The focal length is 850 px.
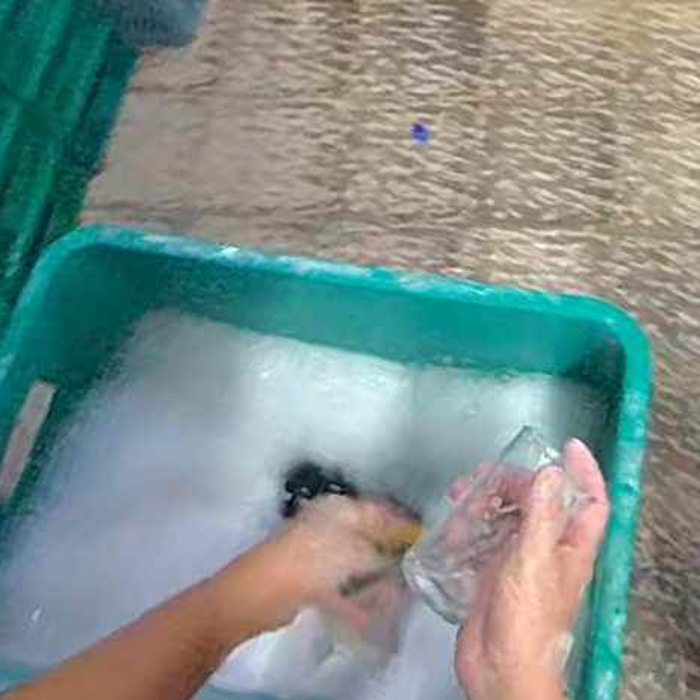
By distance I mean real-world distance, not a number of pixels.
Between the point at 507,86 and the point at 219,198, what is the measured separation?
68.0cm

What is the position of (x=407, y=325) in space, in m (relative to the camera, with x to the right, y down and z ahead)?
(0.058, -0.025, 0.850)

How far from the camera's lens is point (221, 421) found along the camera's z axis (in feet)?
2.862

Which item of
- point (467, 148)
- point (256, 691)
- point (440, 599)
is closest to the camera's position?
point (440, 599)

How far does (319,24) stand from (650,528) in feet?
4.387

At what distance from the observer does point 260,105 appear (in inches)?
74.38

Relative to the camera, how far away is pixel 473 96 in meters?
1.825

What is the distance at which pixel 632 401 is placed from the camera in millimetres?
627

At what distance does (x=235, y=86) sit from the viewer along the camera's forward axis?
6.190 ft

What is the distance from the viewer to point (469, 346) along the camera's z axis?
0.836 meters

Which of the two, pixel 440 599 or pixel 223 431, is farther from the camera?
pixel 223 431

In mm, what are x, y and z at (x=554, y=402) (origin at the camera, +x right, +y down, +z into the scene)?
(196, 51, 807)

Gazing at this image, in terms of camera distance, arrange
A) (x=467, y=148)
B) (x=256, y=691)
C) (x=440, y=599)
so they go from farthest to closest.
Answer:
(x=467, y=148), (x=256, y=691), (x=440, y=599)

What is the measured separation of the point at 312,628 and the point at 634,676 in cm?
81.7

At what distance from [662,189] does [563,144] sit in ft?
0.763

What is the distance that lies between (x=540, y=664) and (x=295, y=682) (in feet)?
1.177

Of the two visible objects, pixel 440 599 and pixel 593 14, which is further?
pixel 593 14

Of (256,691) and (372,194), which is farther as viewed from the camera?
(372,194)

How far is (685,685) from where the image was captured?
53.76 inches

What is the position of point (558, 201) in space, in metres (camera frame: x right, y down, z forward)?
(0.426, -0.303, 1.680)

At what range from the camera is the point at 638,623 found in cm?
145.2

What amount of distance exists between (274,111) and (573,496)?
152.7 centimetres

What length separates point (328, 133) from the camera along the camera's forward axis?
1828 mm
